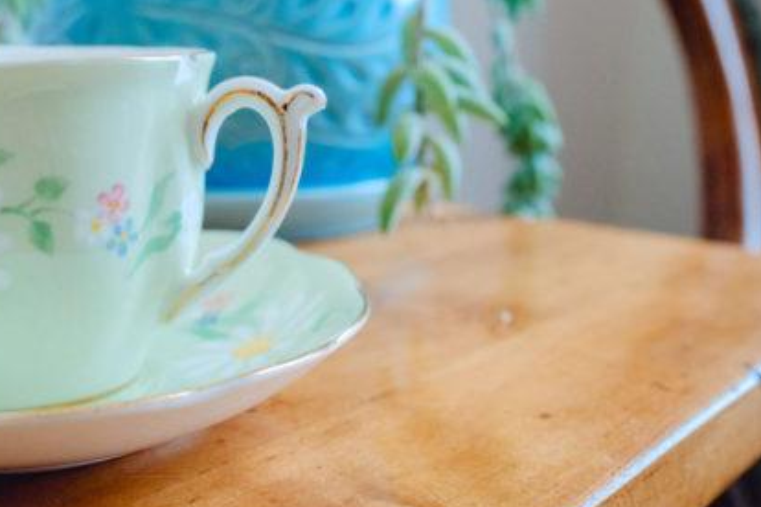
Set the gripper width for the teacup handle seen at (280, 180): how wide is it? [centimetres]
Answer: 2.2 cm
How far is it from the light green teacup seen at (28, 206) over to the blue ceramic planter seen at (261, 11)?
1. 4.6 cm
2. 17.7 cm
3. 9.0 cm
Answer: 2
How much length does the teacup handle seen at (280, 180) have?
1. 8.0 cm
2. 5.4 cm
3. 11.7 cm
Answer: 2
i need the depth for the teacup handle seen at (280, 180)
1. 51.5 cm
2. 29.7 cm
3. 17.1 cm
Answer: 2
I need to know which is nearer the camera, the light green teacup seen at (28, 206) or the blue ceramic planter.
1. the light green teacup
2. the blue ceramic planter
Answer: 1
